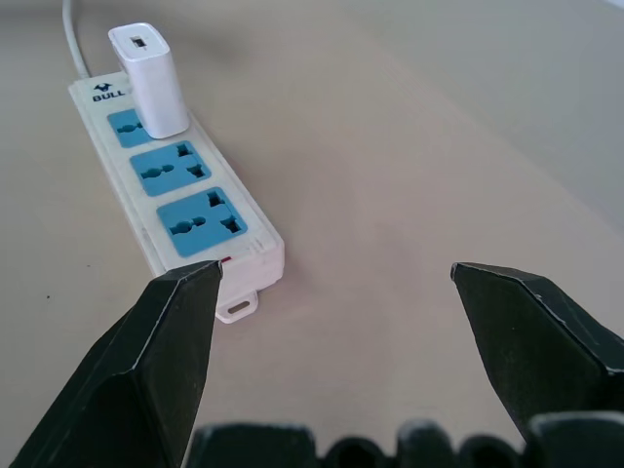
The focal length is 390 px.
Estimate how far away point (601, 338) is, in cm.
6.2
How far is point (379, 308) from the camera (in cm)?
18.9
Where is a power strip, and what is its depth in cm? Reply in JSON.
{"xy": [191, 214], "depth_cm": 17.7}
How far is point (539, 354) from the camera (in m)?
0.069
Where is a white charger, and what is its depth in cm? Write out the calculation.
Location: (141, 49)
Opposite edges: (132, 86), (175, 70)
Size in pixels = sqrt((175 - 132)^2 + (86 - 70)^2) = 46 px
Physical size: about 2.2 cm
Distance from the camera = focal length * physical size / size in pixels = 390 * 2.2 / 46 = 18.7 cm
